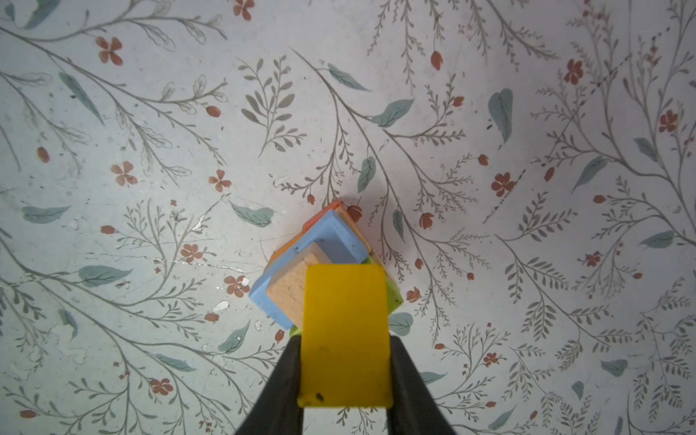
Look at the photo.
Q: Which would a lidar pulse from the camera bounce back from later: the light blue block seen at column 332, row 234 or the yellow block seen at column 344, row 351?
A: the light blue block
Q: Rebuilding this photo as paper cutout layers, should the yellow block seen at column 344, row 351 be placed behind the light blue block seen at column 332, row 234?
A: no
